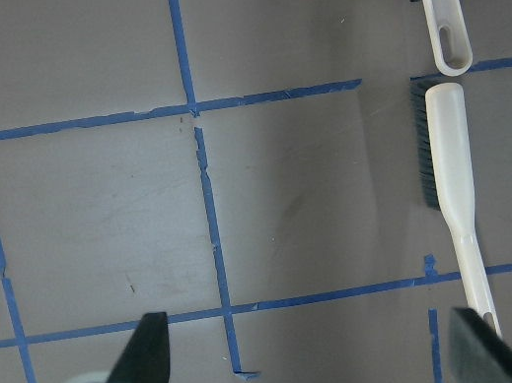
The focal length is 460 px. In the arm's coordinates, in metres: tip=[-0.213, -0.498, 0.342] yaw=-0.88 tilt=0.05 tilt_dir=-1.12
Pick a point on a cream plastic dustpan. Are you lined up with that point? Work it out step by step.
Cream plastic dustpan: pixel (443, 13)
Spot straight below the gripper: (268, 171)
Offset right in the image ~ 0.165 m
Offset up in the image ~ 0.156 m
Image right, in the arm's axes = (cos(yaw), sin(yaw)) = (cos(-0.88), sin(-0.88)) = (0.637, -0.771)
Image up, in the arm's axes = (-sin(yaw), cos(yaw)) = (0.771, 0.637)
Move = offset right * image right + offset up * image up = 0.165 * (0.637, -0.771) + 0.156 * (0.771, 0.637) = (0.225, -0.028) m
Target = tip + move = (-0.213, -0.498) + (0.225, -0.028) = (0.012, -0.526) m
Length of the move = sqrt(0.225**2 + (-0.028)**2) = 0.227 m
Lined up (within 0.02 m)? 0.227 >= 0.02, so no
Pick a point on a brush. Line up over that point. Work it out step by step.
Brush: pixel (437, 102)
Spot straight below the gripper: (268, 171)
Offset right in the image ~ 0.167 m
Offset up in the image ~ 0.072 m
Image right, in the arm's axes = (cos(yaw), sin(yaw)) = (cos(-0.88), sin(-0.88)) = (0.637, -0.771)
Image up, in the arm's axes = (-sin(yaw), cos(yaw)) = (0.771, 0.637)
Move = offset right * image right + offset up * image up = 0.167 * (0.637, -0.771) + 0.072 * (0.771, 0.637) = (0.162, -0.083) m
Target = tip + move = (-0.213, -0.498) + (0.162, -0.083) = (-0.051, -0.581) m
Length of the move = sqrt(0.162**2 + (-0.083)**2) = 0.182 m
Lined up to begin with (within 0.02 m)? 0.182 >= 0.02, so no
